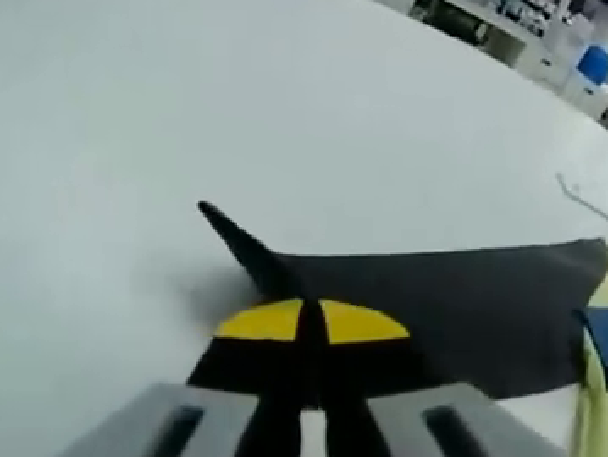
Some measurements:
- distance camera the spot at pixel x=168, y=229
Measure in centimeters. Return JSON.
- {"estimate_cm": 21}
- distance camera the dark grey sleeve at x=429, y=288
Measure in centimeters. Return JSON.
- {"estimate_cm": 24}
- distance camera the spot at pixel x=495, y=200
Measure in centimeters. Return JSON.
- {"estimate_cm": 34}
- distance camera the spot at pixel x=441, y=264
Measure in centimeters. Return JSON.
- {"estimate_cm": 26}
- distance camera the spot at pixel x=95, y=341
Measure in centimeters. Return JSON.
- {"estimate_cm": 16}
- distance camera the spot at pixel x=38, y=232
Measure in centimeters. Return JSON.
- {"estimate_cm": 18}
- Give me the range from the camera to the spot at pixel x=380, y=0. Measure in centimeters. Return JSON.
- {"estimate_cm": 186}
